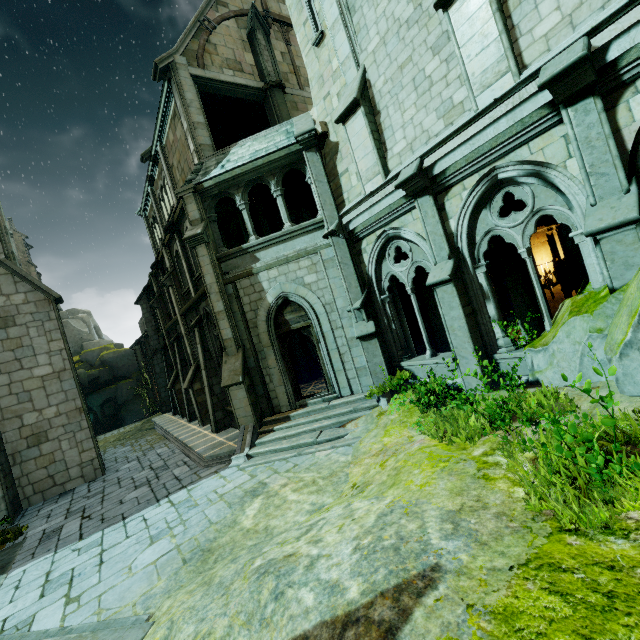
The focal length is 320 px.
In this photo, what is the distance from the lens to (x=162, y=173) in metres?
17.6

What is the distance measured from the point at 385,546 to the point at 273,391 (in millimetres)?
8186

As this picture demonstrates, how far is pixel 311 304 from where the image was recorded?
10.9 m

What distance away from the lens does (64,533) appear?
8.46m

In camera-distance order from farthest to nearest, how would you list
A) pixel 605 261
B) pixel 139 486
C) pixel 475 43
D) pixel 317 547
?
pixel 139 486 > pixel 475 43 > pixel 605 261 > pixel 317 547

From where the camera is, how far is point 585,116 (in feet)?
17.3

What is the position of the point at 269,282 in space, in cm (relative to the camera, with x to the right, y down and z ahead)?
(-177, -131, 1120)

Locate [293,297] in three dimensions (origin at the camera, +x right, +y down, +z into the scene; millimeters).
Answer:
(-914, -776, 11031)

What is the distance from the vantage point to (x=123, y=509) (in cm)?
888

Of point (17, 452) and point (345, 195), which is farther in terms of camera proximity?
point (17, 452)

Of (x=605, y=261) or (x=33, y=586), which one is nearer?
(x=605, y=261)

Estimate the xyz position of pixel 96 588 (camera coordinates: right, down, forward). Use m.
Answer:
(-3.97, 4.77, 5.69)

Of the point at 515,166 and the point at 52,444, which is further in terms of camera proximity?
the point at 52,444

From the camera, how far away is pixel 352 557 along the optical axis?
3588 mm

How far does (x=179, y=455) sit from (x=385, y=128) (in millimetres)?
13365

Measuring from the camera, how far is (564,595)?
237cm

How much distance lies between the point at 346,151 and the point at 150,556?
37.1 feet

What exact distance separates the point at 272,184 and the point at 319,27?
4841 mm

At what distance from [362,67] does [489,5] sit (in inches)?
147

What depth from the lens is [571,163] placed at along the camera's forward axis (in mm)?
5758

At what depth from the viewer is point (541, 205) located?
6484 millimetres

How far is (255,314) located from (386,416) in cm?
561

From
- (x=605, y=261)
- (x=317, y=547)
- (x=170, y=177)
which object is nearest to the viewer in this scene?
(x=317, y=547)
